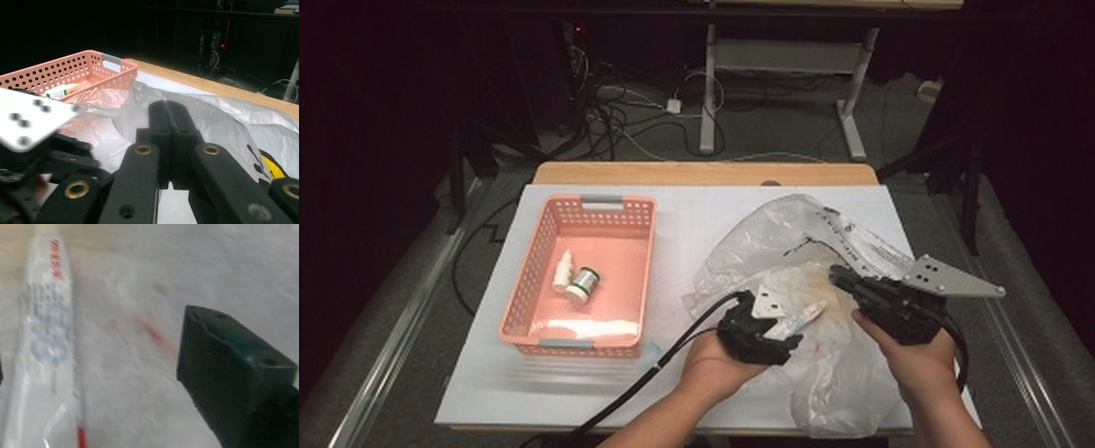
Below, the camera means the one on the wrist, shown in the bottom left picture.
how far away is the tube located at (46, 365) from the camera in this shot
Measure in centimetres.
approximately 14.4 centimetres
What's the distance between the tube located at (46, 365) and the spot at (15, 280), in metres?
approximately 0.057 metres
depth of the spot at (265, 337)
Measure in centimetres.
approximately 19.7 centimetres
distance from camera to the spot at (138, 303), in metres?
approximately 0.188 metres
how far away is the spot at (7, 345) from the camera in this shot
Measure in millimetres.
approximately 151 millimetres
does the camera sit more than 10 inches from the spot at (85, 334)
no
